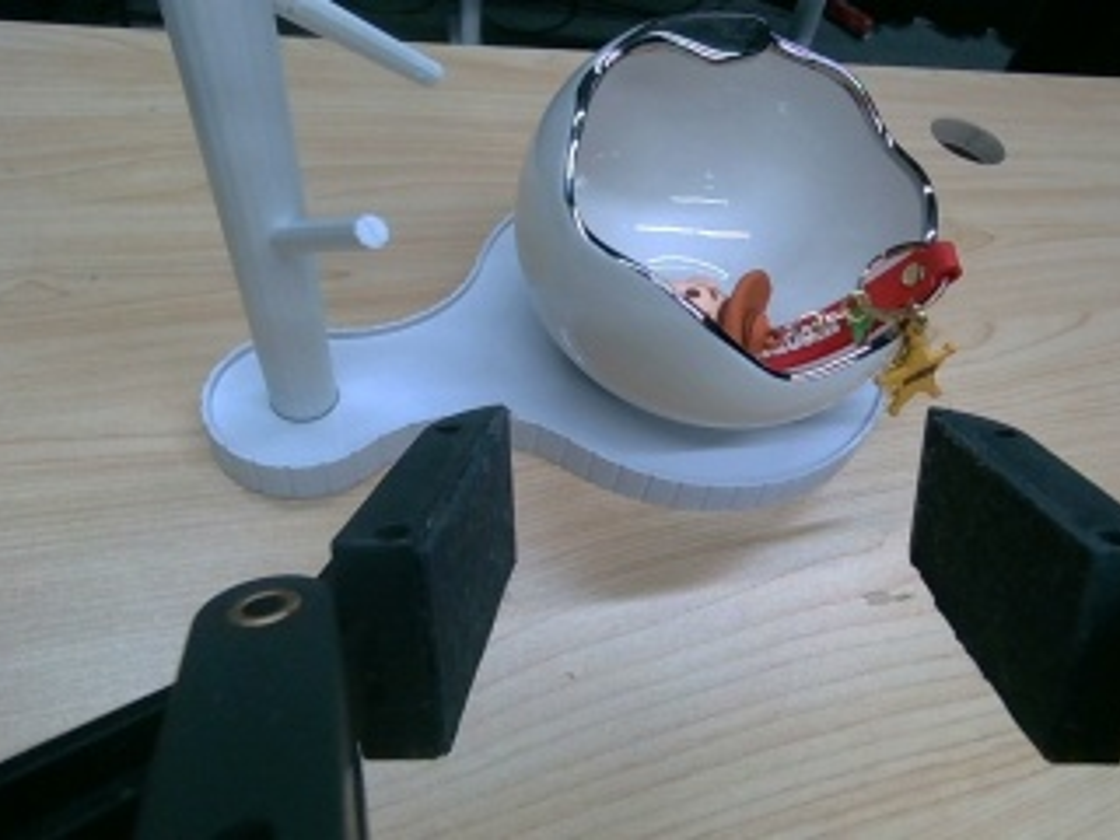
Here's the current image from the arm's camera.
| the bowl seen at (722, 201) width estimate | 12.1 centimeters |
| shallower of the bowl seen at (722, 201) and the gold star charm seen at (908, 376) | the gold star charm |
